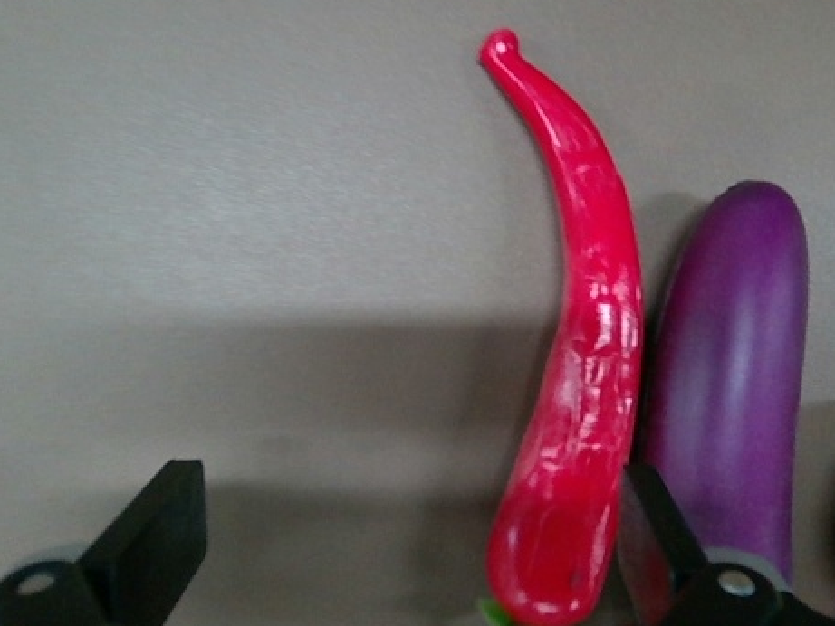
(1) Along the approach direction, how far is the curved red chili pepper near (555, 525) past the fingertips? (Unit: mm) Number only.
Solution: 13
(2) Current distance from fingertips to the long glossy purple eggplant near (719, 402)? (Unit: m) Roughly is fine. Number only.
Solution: 0.08
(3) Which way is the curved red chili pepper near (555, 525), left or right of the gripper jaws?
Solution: right
